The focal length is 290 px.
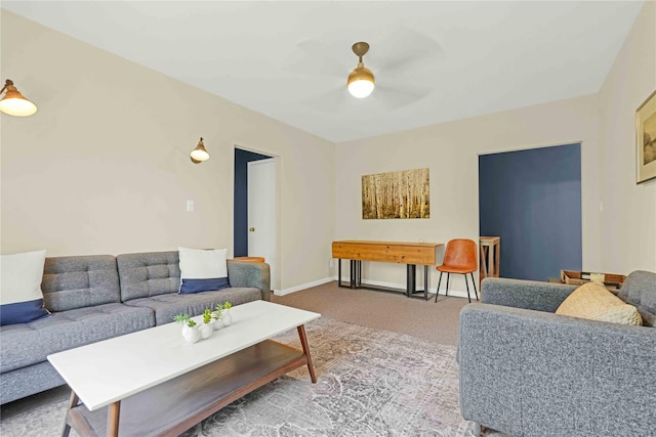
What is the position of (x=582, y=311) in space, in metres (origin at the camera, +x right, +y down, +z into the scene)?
(1.14, 0.42, 1.30)

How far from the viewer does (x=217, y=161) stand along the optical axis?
3.35 meters

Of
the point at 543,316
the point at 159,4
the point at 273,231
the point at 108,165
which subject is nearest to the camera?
the point at 543,316

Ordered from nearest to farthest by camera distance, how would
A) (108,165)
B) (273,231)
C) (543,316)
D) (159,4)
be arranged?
(543,316)
(159,4)
(108,165)
(273,231)

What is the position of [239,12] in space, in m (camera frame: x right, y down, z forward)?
(-0.61, -1.41, 1.99)

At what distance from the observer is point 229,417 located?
1.53 metres

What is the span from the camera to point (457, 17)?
2012 millimetres

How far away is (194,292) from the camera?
2541mm

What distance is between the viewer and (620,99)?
2.38m

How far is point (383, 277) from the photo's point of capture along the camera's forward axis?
4707mm

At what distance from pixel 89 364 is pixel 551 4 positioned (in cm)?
329

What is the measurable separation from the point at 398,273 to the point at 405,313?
4.30 ft

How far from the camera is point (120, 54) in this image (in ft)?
8.31

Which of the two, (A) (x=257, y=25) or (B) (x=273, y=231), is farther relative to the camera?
(B) (x=273, y=231)

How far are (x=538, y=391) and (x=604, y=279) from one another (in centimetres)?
181

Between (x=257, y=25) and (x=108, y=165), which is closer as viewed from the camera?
(x=257, y=25)

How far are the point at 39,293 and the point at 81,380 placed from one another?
114 centimetres

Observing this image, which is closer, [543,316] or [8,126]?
[543,316]

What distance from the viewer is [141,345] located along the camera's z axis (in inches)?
57.2

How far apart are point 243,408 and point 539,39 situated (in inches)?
130

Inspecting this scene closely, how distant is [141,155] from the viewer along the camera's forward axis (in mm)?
2711

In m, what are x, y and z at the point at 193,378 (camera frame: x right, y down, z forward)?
(-0.74, 0.88, 1.60)

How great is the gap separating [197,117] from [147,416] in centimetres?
278
